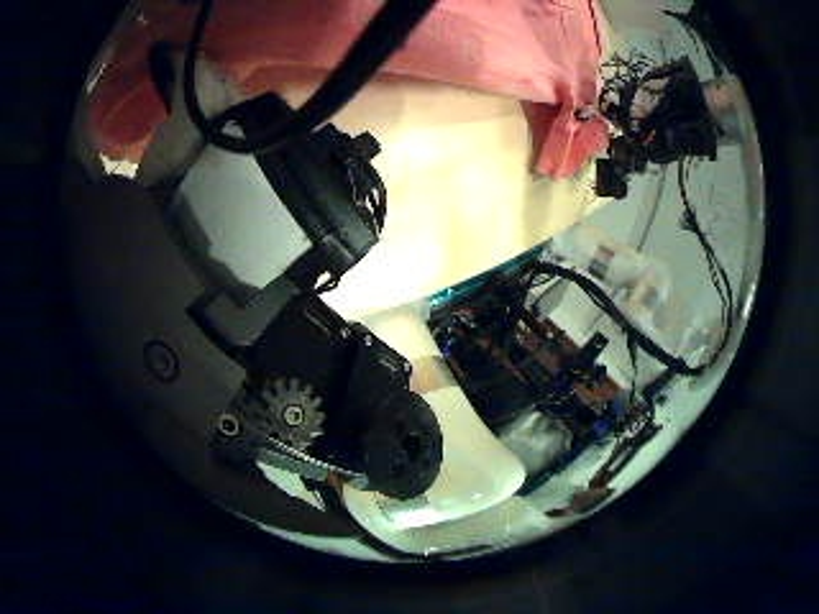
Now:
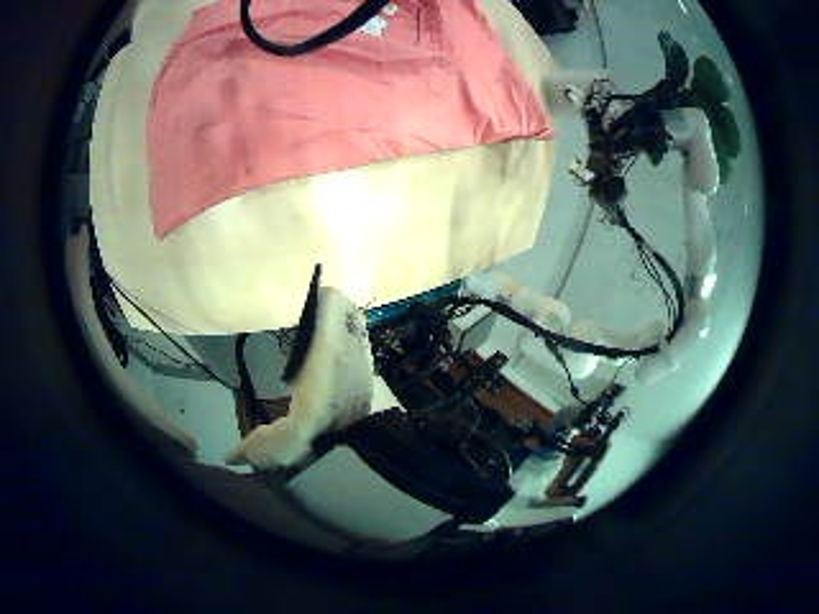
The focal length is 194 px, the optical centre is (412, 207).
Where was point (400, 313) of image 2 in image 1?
[477, 287]
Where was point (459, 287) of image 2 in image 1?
[539, 253]
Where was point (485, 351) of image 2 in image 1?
[558, 317]
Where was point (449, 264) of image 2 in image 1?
[538, 223]
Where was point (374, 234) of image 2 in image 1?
[438, 187]
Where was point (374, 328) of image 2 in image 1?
[446, 309]
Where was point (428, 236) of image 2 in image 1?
[513, 185]
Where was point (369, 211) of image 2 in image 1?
[425, 151]
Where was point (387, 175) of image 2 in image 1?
[444, 92]
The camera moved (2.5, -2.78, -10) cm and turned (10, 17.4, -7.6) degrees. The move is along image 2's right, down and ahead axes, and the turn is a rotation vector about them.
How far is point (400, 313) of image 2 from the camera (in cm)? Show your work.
Match in image 1: (477, 287)
Lens distortion: too large to triangulate
Depth ≈ 46.8 cm
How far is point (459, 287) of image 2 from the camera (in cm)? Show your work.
Match in image 1: (539, 253)
Lens distortion: too large to triangulate
Depth ≈ 58.0 cm
